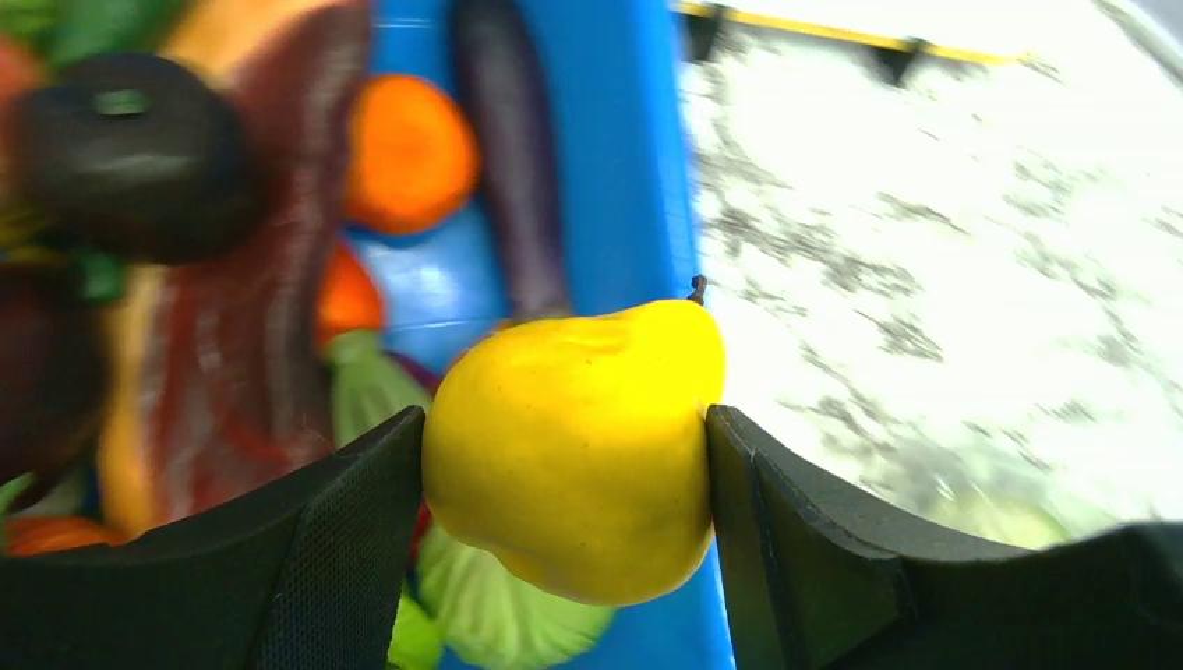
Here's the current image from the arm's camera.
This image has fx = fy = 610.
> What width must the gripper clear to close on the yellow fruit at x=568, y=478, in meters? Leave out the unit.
0.061
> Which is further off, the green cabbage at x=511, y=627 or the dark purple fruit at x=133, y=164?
green cabbage
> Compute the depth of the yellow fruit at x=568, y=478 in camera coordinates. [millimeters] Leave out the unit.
119
